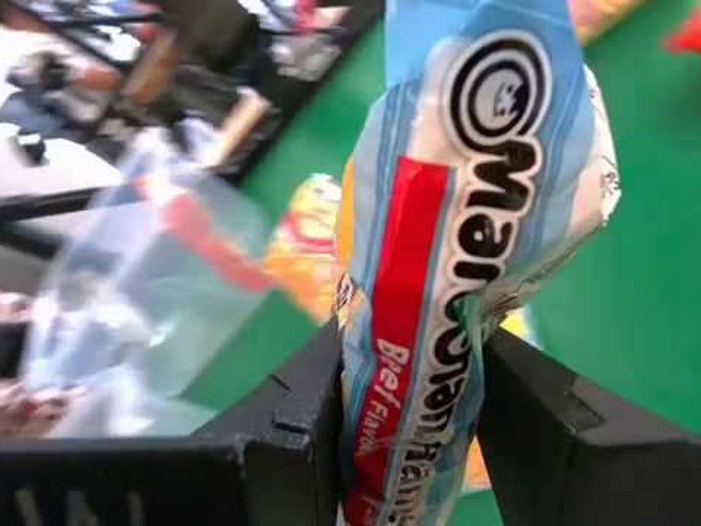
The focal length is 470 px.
**Is it the spot at pixel x=440, y=491 or the spot at pixel x=587, y=186 that's closer to the camera?**
The spot at pixel x=587, y=186.

**Is it the spot at pixel x=535, y=317 or the spot at pixel x=111, y=497 that's closer to the camera?**
The spot at pixel x=111, y=497.

**Is it the spot at pixel x=650, y=129 or the spot at pixel x=330, y=368 that's closer to the camera?**
The spot at pixel x=330, y=368.

**What depth does the camera see the spot at pixel x=628, y=354 at?**
25.8 cm.

**Any idea how far the spot at pixel x=587, y=186 is from the spot at pixel x=628, y=354?**
24.2 cm.

**How far apart are the spot at pixel x=650, y=129 and the spot at pixel x=330, y=368 in real space, point to point?**
31.9 cm.

